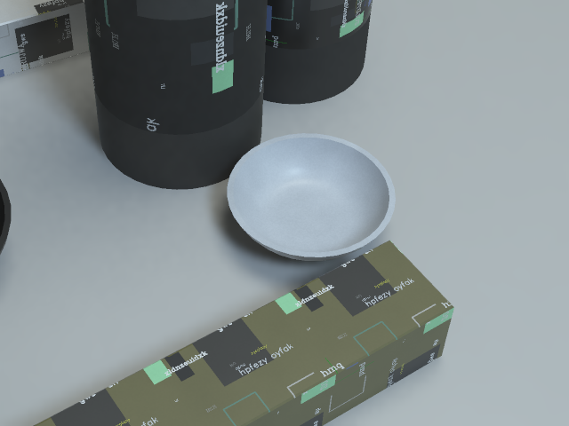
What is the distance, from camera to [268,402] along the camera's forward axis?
456mm

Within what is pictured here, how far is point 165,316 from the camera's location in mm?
530

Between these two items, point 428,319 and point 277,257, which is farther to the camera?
point 277,257

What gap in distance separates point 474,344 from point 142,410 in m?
0.165

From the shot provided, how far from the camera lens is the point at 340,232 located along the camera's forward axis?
0.564 meters

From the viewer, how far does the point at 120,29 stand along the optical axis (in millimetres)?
513

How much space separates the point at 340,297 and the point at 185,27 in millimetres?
140

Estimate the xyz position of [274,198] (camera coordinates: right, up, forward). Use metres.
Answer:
(-0.005, 0.008, 0.578)

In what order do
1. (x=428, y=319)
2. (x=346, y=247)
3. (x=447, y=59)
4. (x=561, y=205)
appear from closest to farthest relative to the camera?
(x=428, y=319) < (x=346, y=247) < (x=561, y=205) < (x=447, y=59)

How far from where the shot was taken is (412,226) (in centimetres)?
57.4

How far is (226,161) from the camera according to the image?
22.87 inches

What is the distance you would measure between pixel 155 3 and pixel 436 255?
188mm

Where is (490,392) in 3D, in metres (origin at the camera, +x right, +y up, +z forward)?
(0.093, -0.082, 0.509)

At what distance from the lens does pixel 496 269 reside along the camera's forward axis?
558 mm

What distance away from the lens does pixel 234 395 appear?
0.457 metres

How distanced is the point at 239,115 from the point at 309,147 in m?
0.044

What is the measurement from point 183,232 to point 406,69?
0.585ft

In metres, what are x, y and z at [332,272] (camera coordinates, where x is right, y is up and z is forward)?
(0.022, -0.027, 0.502)

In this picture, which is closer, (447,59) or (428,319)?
(428,319)

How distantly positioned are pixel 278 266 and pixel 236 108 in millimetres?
81

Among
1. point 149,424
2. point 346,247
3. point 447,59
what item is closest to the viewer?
point 149,424

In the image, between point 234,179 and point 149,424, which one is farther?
point 234,179

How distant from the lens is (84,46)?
2.129ft
